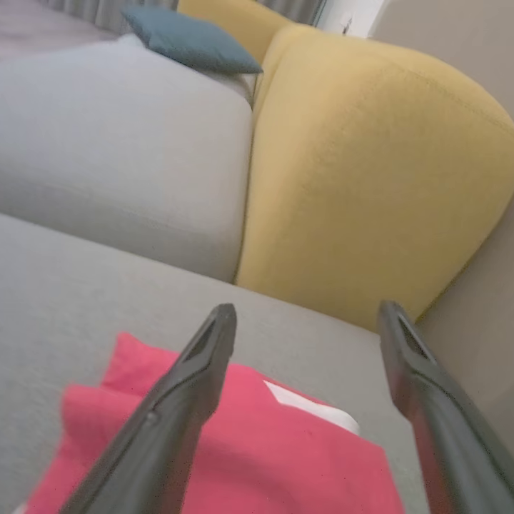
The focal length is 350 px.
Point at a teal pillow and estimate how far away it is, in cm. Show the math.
Position in the image: (184, 38)
Edge pixels: (127, 22), (258, 64)
Apparent span = √((258 - 127)² + (64 - 22)²) = 138 px
Actual span ≈ 53.9 cm
Depth = focal length × actual span / apparent span = 350 × 53.9 / 138 = 136.7 cm
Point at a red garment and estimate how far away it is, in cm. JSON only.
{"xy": [280, 462], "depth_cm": 17.4}
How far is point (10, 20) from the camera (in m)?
2.050
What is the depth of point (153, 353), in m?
0.214
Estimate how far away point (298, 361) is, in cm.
36.0
